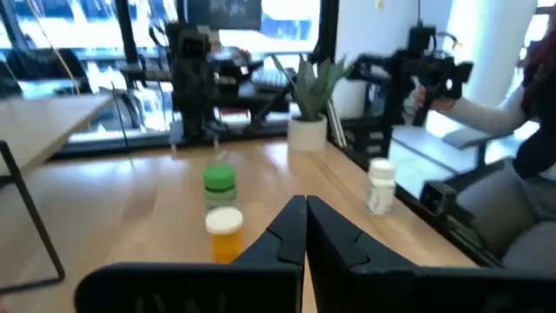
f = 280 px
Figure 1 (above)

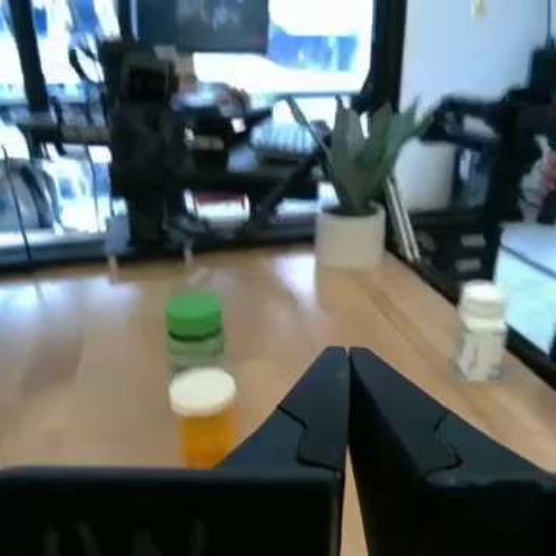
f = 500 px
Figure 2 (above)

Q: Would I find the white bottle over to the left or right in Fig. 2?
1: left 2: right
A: 2
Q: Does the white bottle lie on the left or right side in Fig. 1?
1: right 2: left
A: 1
